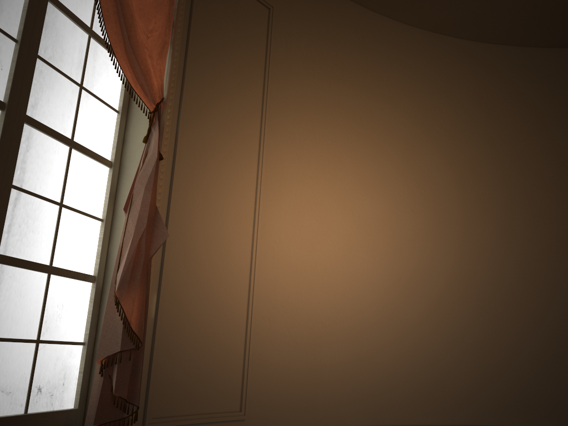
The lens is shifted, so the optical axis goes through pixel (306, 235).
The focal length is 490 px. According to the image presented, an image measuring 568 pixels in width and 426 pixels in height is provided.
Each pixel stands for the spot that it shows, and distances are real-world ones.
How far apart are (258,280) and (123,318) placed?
1.03 meters

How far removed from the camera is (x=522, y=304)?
4046 millimetres

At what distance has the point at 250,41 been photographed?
3.34 metres

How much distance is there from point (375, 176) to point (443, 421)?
6.37 feet

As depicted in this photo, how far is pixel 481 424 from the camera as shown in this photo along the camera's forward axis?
377 cm

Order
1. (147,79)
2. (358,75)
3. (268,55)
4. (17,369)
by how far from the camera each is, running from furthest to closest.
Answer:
(358,75) > (268,55) > (147,79) > (17,369)

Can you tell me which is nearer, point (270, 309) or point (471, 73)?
point (270, 309)

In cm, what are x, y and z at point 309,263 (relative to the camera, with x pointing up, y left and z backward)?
(-19, -2, -342)

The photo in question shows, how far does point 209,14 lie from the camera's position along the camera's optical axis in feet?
10.0

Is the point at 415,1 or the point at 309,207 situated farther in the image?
the point at 415,1

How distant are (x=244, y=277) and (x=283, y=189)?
702 mm

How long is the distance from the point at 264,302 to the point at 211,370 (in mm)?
561

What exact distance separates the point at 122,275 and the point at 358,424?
2.00m

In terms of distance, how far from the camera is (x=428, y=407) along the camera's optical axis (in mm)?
3685

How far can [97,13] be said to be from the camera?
2341 mm

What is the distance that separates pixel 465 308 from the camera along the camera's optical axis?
3.96 metres

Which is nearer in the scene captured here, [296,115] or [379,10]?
[296,115]

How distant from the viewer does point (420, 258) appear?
3.93 metres

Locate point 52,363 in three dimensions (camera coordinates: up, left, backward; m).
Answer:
(-0.58, 1.16, -2.24)

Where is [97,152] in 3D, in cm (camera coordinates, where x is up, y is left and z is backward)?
(43, 109, -256)

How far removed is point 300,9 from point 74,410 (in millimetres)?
3116

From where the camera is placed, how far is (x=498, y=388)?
12.7 ft

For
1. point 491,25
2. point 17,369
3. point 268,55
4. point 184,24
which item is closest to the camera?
point 17,369
